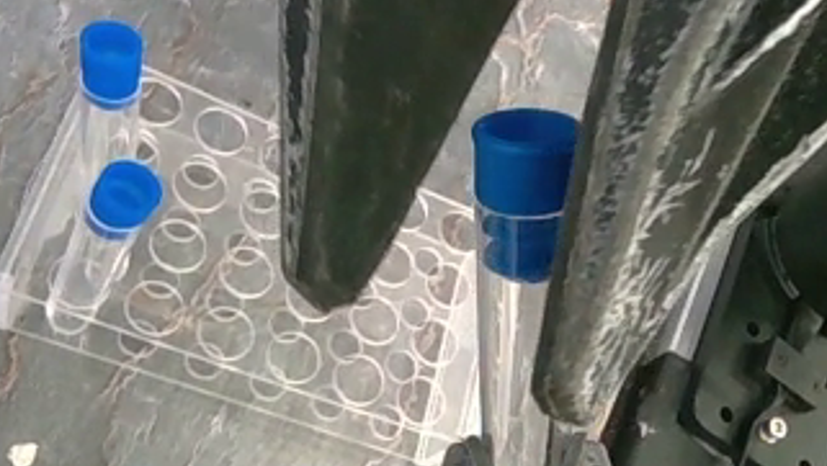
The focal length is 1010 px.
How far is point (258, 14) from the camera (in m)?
0.340
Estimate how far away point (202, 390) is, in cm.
29.0
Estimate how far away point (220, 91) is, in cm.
32.3
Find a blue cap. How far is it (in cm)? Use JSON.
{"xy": [112, 45], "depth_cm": 21.3}
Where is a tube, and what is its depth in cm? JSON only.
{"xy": [124, 199], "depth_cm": 21.0}
